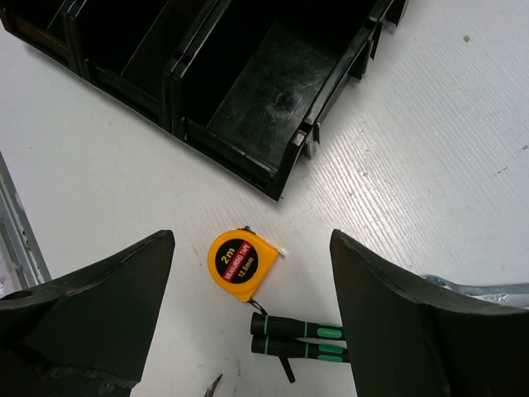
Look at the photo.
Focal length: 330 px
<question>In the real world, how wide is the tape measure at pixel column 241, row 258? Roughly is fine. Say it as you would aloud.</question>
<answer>Fifty-four millimetres</answer>
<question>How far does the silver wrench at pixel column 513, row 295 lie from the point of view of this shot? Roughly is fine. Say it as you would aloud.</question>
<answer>Two hundred sixty-two millimetres</answer>
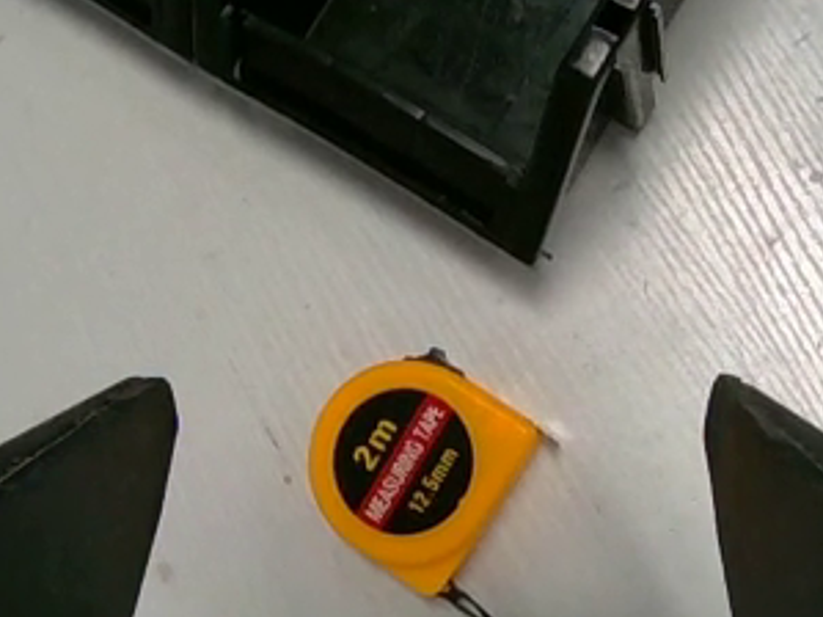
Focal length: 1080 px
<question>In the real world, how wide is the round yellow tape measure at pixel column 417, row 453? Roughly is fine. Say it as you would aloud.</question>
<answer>Fifty-six millimetres</answer>
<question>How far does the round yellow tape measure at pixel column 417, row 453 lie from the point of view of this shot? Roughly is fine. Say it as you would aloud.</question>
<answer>Two hundred ninety-six millimetres</answer>
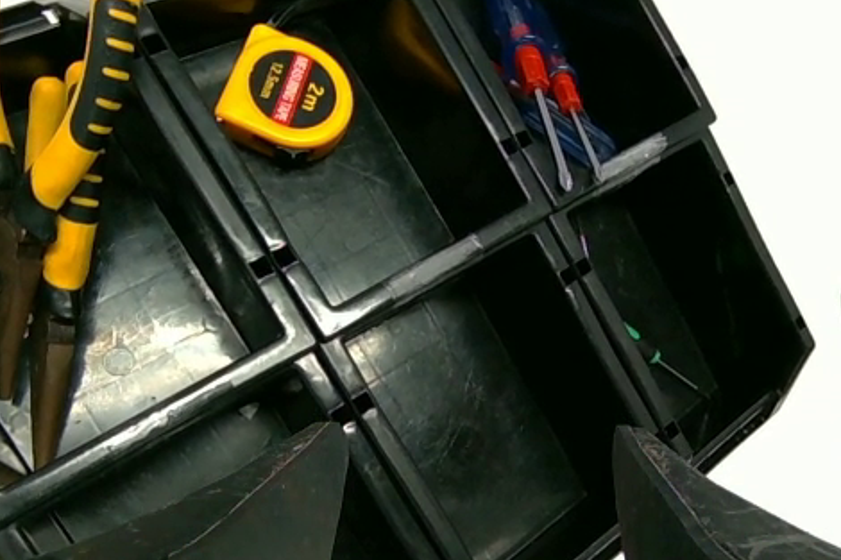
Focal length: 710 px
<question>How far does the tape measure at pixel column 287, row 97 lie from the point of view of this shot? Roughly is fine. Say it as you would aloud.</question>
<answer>Three hundred twenty-five millimetres</answer>
